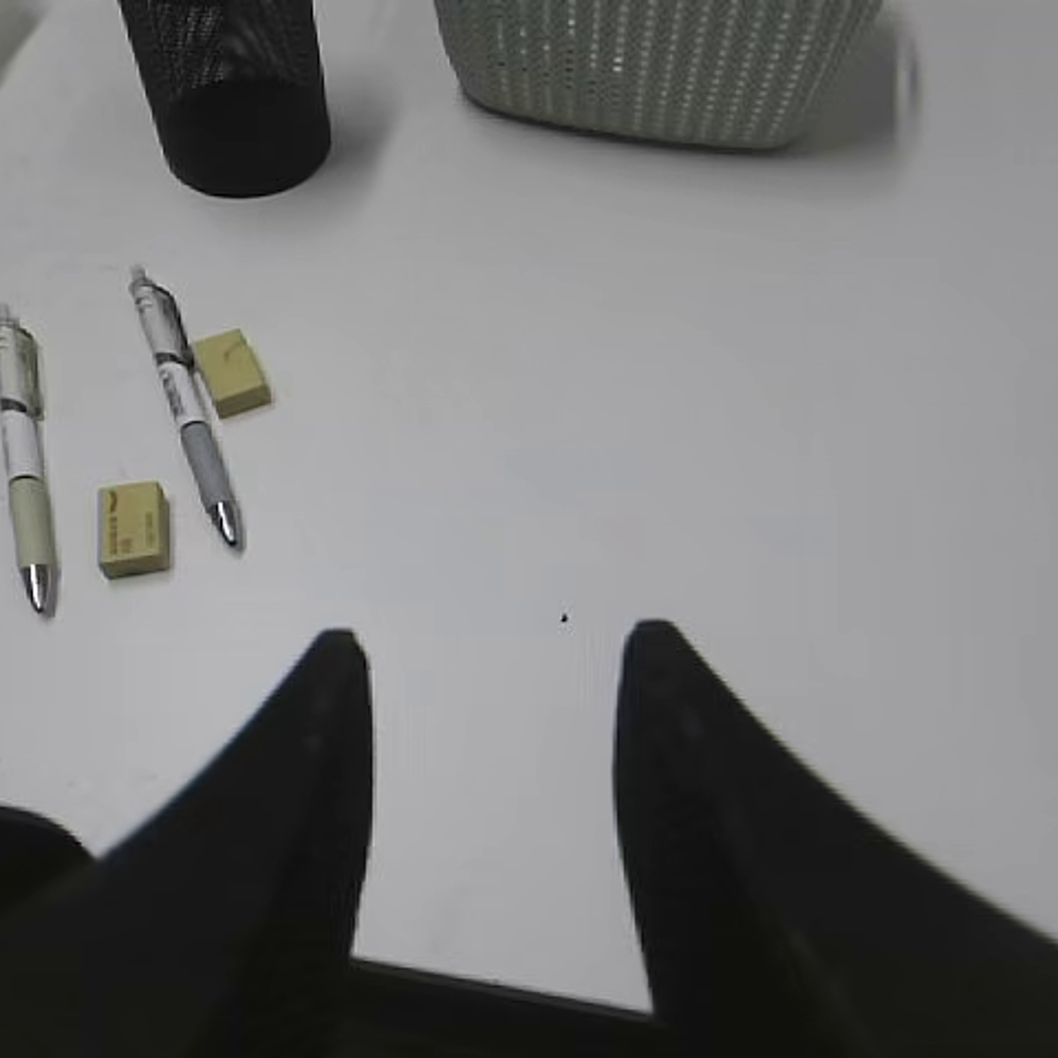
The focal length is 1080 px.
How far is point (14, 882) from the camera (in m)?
0.311
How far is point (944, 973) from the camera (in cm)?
6.2
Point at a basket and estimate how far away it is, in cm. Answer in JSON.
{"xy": [732, 76], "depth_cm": 46.0}
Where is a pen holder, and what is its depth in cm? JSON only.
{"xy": [232, 71], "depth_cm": 43.3}
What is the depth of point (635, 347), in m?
0.428
